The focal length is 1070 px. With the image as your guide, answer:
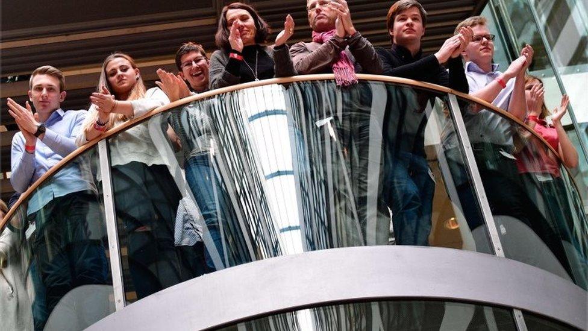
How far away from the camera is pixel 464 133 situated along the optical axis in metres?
6.15

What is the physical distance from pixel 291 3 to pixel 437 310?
6265 millimetres

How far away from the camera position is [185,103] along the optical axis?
6.00 metres

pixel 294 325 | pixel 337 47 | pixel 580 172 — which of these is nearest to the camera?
pixel 294 325

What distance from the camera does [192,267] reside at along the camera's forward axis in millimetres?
5586

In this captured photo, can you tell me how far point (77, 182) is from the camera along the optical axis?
19.9 feet

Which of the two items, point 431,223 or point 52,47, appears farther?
point 52,47

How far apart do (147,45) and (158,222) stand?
616cm

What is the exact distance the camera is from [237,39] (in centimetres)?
629

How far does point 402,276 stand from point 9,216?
2519 millimetres

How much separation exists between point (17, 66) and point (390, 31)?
5.98 metres

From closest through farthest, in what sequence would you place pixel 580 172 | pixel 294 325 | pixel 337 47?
pixel 294 325 < pixel 337 47 < pixel 580 172

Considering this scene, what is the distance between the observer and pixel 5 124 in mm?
12516

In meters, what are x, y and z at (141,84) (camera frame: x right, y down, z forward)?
(-0.96, -0.51, 6.73)

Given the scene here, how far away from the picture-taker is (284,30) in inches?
243

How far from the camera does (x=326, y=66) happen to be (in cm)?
626

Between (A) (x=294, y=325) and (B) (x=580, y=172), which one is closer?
(A) (x=294, y=325)

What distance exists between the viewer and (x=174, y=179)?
5.79m

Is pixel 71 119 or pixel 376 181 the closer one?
pixel 376 181

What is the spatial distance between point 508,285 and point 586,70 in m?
4.81

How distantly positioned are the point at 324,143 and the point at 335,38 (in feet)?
2.51

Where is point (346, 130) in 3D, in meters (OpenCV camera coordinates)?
(0.29, -0.19, 5.88)

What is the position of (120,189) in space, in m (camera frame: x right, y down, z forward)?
(-0.95, 0.13, 5.90)
